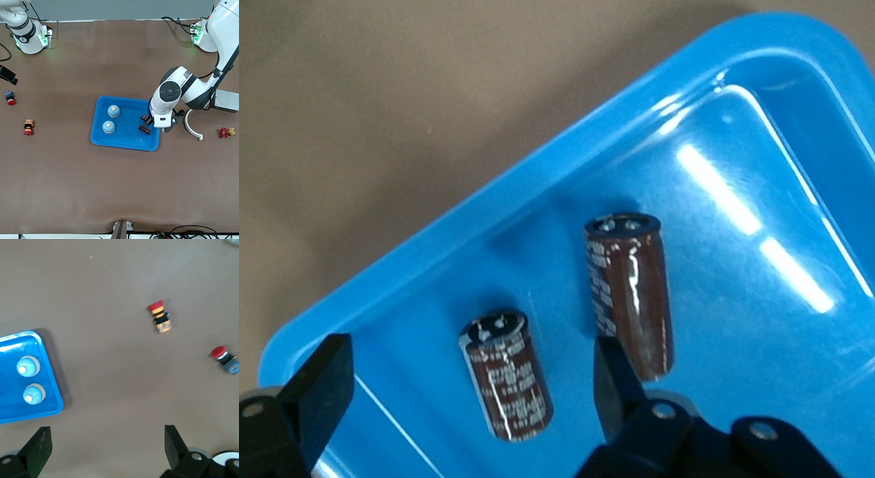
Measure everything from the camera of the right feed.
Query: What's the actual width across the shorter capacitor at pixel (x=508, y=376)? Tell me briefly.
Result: roughly 2.7 cm
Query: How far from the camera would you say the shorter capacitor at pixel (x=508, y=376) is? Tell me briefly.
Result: About 19.0 cm from the camera.
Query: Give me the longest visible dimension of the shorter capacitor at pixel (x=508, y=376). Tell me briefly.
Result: Best guess, 5.3 cm.
